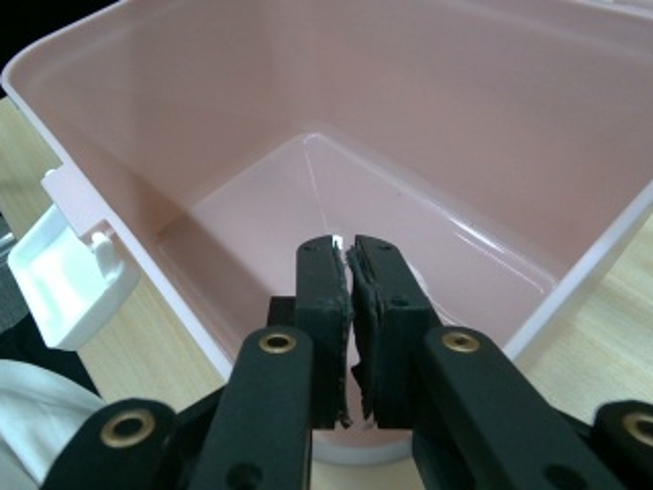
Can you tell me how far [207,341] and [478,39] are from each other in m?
0.16

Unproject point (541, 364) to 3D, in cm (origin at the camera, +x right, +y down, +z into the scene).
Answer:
(9.7, 5.4, 20.4)

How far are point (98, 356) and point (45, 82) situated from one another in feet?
0.46

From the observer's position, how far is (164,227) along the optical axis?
27.9 centimetres

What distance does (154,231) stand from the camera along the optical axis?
27.5 cm

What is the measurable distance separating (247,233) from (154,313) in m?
0.07

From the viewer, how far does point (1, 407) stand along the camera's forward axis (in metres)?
0.24

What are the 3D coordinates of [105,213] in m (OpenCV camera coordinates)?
(-0.059, -0.008, 0.115)

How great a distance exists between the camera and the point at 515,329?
0.699ft

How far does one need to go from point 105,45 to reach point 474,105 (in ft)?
0.56

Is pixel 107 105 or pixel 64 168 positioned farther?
pixel 107 105

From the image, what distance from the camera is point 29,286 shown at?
0.433 feet

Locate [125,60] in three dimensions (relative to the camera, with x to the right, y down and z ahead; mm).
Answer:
(-97, -89, 207)

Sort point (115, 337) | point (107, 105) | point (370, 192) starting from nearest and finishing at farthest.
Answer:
point (107, 105), point (115, 337), point (370, 192)

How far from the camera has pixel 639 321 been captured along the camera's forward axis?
211 millimetres

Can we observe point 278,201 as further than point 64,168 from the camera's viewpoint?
Yes

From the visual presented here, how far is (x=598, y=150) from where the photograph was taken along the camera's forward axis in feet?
0.55

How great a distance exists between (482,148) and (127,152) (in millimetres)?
182

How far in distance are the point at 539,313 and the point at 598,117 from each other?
0.12m

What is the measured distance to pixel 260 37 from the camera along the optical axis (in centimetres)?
25.1

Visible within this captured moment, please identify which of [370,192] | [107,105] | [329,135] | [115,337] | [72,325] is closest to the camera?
[72,325]

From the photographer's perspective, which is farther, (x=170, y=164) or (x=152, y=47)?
(x=170, y=164)

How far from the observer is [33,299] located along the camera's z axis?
12.9cm
